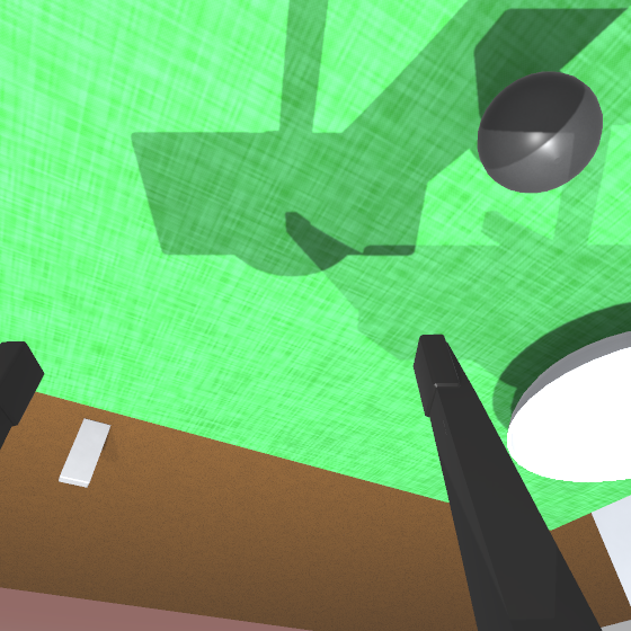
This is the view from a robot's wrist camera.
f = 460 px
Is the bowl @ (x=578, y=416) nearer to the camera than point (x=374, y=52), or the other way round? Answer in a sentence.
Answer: In the comparison between point (x=374, y=52) and the bowl @ (x=578, y=416), the closer to the camera is point (x=374, y=52).
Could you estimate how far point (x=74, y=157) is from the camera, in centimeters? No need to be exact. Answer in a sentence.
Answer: In this image, the depth of point (x=74, y=157) is roughly 23 centimeters.
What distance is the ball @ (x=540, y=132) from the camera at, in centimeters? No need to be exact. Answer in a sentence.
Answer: From where the picture was taken, the ball @ (x=540, y=132) is about 18 centimeters away.
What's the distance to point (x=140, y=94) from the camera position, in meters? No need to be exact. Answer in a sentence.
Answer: From the lens, point (x=140, y=94) is about 0.21 meters away.
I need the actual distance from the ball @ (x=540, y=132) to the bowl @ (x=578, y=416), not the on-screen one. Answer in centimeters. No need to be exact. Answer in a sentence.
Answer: Measured in 3D, the distance from the ball @ (x=540, y=132) to the bowl @ (x=578, y=416) is 29 centimeters.
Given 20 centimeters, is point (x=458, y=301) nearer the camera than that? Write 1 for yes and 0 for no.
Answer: 0
